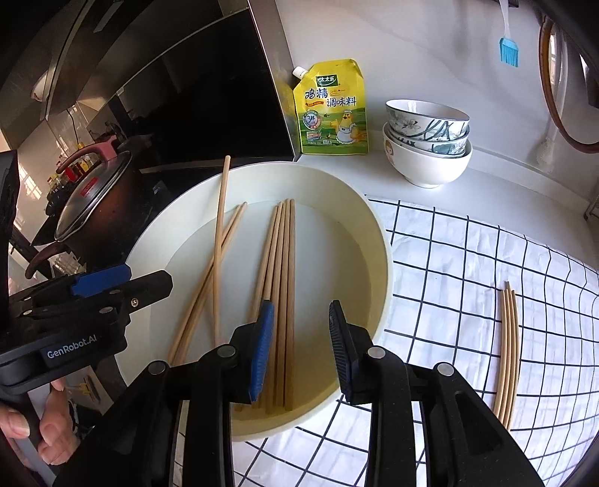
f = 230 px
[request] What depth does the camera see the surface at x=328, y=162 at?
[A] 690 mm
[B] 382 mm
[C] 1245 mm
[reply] B
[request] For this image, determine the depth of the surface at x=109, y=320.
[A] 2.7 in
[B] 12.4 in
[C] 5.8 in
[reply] A
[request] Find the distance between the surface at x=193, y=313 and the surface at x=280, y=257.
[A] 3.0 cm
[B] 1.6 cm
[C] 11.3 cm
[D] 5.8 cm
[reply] C
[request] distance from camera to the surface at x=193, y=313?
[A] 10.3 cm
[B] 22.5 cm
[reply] B
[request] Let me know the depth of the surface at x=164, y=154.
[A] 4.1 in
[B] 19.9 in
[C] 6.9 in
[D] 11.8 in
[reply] B
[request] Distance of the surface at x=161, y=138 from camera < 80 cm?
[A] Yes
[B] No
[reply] A
